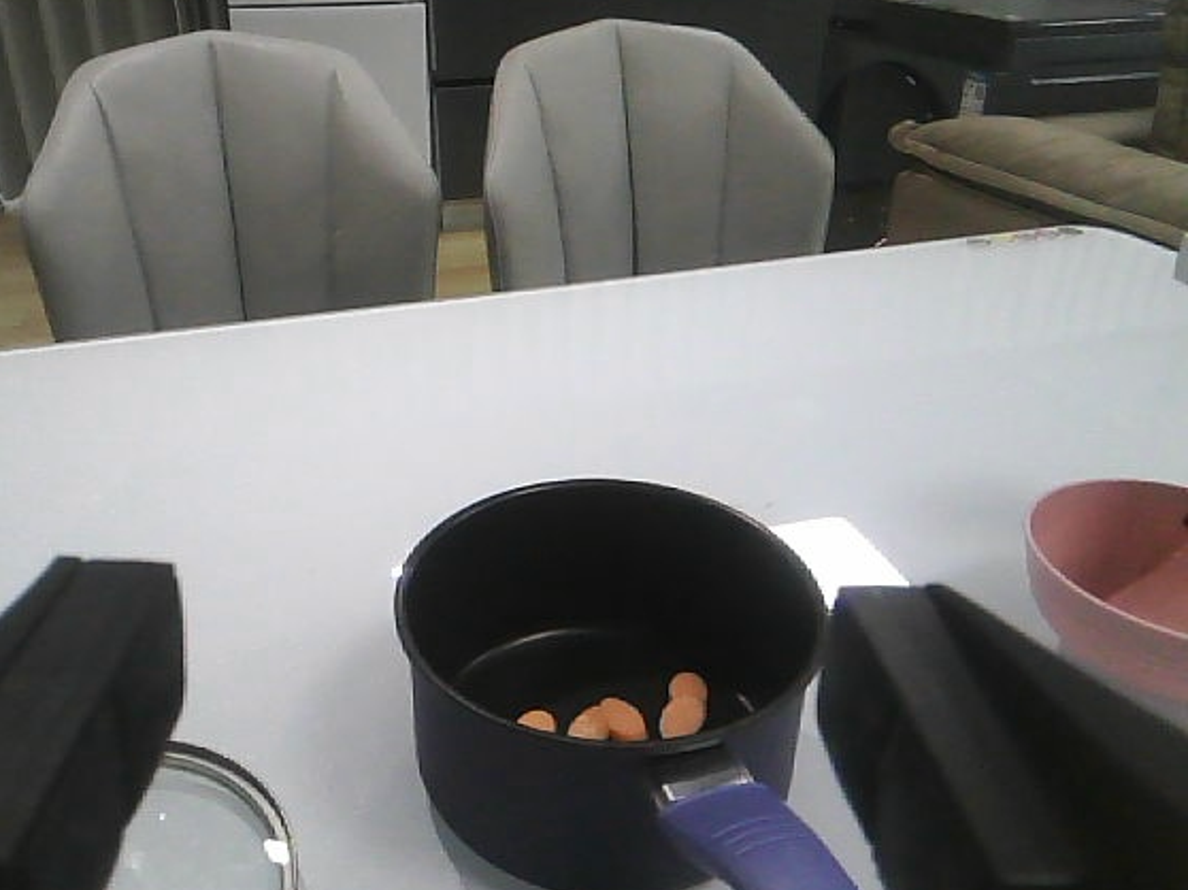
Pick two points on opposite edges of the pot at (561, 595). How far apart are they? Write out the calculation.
Real span ≈ 15.3 cm
Opposite edges: (423, 781), (800, 701)
Span in the image = √((800 - 423)² + (781 - 701)²) = 385 px
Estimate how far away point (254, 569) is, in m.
0.58
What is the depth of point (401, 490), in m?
0.66
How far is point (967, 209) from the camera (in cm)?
177.1
